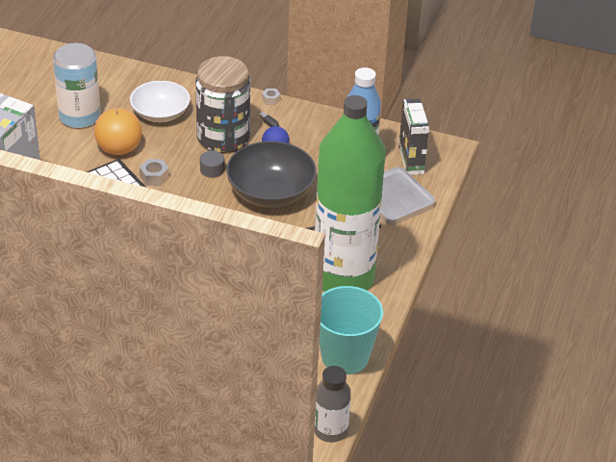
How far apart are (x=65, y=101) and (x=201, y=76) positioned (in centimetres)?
22.8

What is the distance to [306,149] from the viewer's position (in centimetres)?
236.4

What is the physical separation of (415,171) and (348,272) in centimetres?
29.2

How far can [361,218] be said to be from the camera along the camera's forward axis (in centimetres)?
203.0

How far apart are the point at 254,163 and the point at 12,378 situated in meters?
0.720

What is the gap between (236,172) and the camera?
2285 mm

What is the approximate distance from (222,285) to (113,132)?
86.9 cm

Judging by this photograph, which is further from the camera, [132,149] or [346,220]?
[132,149]

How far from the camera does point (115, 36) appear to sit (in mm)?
3894

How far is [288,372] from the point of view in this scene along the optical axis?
1.526 metres

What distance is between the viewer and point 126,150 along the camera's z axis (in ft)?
7.593

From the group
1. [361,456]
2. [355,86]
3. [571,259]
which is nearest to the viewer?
[355,86]

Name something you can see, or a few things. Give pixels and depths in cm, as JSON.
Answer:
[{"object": "bottle", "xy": [332, 405], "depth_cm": 188.8}, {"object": "jar", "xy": [222, 104], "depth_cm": 228.2}]

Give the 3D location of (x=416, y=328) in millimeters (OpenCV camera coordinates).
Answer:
(226, 204, 3167)

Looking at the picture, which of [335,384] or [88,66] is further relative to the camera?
[88,66]

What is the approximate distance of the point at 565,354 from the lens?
312.6 cm

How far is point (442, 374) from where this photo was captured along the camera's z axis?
10.085ft

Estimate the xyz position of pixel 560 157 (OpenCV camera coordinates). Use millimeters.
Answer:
(598, -174, 3594)
